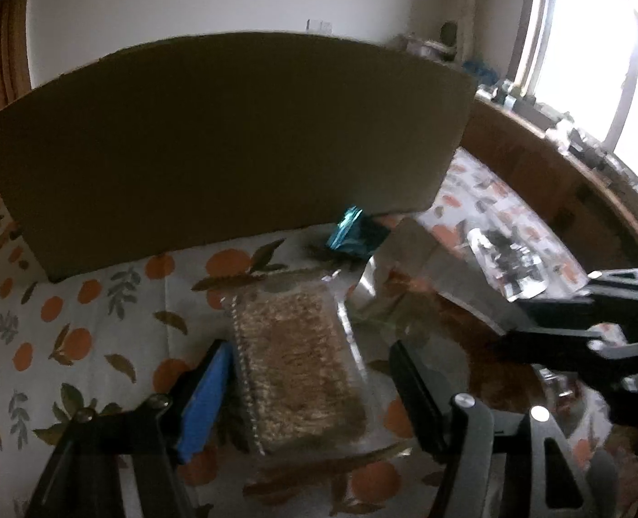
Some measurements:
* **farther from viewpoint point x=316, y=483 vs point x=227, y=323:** point x=227, y=323
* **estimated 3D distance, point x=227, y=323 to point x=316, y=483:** 0.089 m
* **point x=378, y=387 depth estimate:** 0.121 m
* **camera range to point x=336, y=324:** 0.121 m
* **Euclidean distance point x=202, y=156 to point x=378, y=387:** 0.142 m
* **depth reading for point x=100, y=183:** 0.106 m
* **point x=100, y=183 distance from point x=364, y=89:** 0.144 m
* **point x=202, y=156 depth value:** 0.123 m
